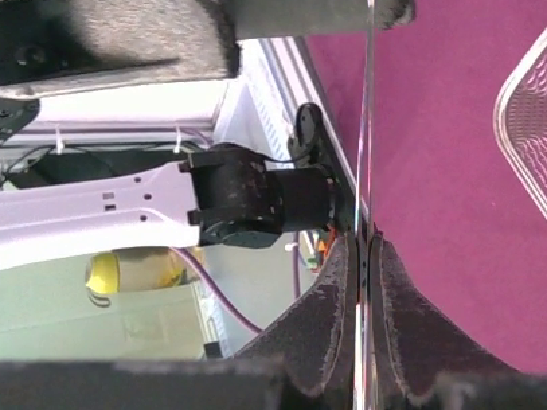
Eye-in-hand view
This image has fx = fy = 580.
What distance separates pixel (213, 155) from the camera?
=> 525 millimeters.
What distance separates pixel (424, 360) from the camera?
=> 71 millimeters.
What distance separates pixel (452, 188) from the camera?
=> 427 millimeters.
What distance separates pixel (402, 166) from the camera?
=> 483 millimeters.
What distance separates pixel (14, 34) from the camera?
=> 149 millimeters.
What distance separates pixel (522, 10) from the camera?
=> 348 millimeters.
